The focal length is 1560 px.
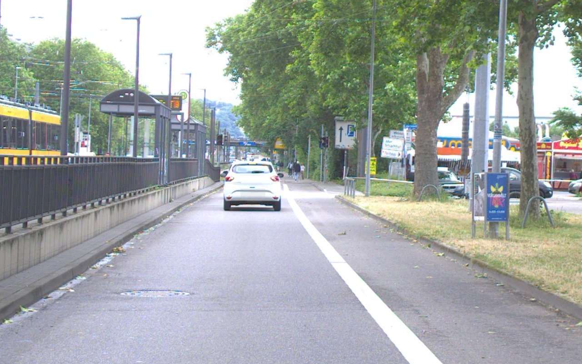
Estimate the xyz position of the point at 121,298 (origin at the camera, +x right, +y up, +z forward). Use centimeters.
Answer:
(-191, -130, 1745)

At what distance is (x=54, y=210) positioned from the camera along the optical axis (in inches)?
849

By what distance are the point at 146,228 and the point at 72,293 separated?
45.5ft

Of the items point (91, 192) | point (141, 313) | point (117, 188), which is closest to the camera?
point (141, 313)

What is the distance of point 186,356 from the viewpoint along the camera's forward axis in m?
12.3

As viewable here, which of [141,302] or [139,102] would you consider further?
[139,102]

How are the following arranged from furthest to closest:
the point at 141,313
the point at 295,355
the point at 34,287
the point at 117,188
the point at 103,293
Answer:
the point at 117,188 > the point at 103,293 > the point at 34,287 > the point at 141,313 > the point at 295,355

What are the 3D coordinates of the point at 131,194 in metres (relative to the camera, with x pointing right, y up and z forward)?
(-3.46, -0.27, 33.70)

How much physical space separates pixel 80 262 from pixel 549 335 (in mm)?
9008

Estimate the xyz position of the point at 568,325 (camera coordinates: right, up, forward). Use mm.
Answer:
(2653, -1363, 14919)

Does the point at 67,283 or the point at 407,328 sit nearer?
the point at 407,328

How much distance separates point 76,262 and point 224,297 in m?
4.20

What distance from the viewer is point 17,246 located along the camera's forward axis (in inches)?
697

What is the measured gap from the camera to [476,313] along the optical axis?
52.8 ft

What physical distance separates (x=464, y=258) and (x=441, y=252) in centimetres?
144

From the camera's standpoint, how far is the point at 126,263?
23.5 meters

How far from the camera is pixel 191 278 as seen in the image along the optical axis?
20634mm

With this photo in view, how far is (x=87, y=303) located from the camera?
1689 centimetres

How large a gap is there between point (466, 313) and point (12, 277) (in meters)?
5.07

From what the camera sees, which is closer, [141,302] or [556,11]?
[141,302]

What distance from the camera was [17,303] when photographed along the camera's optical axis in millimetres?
15342

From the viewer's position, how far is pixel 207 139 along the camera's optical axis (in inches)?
2860

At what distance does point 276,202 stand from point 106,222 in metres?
19.7
